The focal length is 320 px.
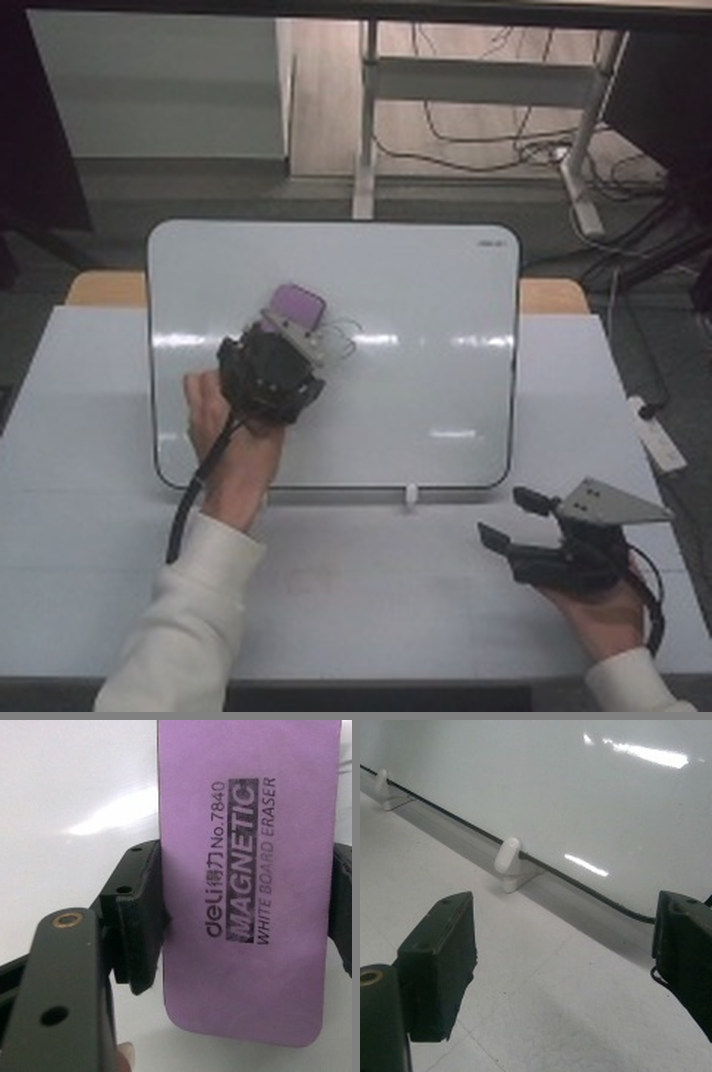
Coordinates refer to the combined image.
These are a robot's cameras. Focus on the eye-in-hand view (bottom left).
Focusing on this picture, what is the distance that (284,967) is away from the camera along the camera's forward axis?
100 millimetres

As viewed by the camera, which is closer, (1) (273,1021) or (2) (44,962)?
(2) (44,962)

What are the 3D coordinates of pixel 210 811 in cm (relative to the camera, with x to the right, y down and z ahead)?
(1.1, -2.6, 9.8)

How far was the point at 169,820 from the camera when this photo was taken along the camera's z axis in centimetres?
10.4

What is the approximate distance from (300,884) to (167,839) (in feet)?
0.15

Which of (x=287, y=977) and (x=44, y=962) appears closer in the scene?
(x=44, y=962)

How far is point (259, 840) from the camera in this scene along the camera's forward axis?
9.5 centimetres

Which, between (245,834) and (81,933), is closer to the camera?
(81,933)

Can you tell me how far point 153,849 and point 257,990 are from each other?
0.06 m

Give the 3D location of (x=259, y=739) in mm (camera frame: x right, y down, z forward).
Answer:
(24, -46, 90)

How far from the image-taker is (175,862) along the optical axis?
0.344 feet

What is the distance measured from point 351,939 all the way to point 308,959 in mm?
17

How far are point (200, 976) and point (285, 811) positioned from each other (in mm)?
61

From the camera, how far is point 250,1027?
0.348 feet

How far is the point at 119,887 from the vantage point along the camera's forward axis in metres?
0.09

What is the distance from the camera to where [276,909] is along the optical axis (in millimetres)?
97

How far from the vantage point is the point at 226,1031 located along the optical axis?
0.357ft
